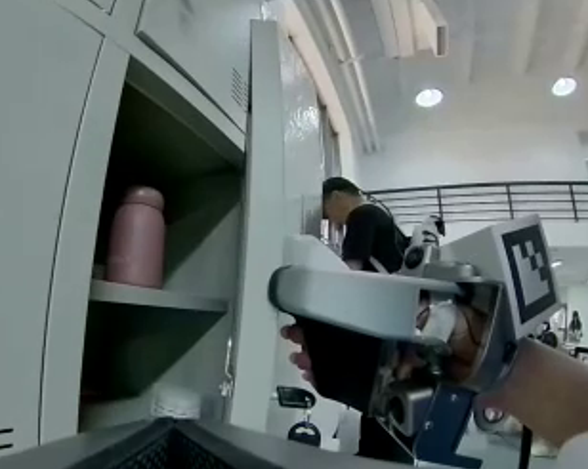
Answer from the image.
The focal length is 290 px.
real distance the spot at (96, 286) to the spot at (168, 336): 28 centimeters
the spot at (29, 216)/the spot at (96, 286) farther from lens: the spot at (96, 286)
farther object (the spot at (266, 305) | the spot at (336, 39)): the spot at (336, 39)
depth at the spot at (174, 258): 50 centimeters
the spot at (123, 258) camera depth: 30 centimeters
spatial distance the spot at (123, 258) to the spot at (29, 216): 19 centimeters
